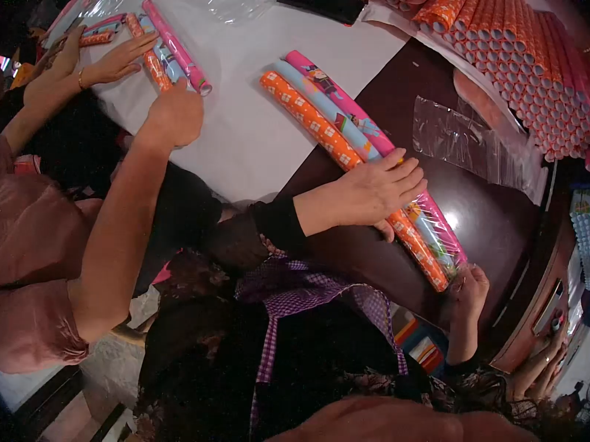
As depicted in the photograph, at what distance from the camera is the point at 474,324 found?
10.51 inches

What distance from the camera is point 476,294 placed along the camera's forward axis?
0.275 m

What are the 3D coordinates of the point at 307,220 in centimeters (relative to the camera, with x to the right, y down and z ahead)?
(1.6, -0.1, 28.9)

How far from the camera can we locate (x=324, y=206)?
0.949 feet

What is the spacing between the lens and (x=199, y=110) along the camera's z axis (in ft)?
0.958

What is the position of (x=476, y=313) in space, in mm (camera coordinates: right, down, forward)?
(310, 159, 269)

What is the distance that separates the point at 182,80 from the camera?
27.5 centimetres

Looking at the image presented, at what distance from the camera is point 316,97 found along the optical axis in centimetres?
30.1

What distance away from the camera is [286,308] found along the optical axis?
0.273m

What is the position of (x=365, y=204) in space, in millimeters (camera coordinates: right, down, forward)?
(92, -22, 288)

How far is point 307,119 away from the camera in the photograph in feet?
1.002

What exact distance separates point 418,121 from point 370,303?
31.2cm

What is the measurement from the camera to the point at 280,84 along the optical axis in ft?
0.974
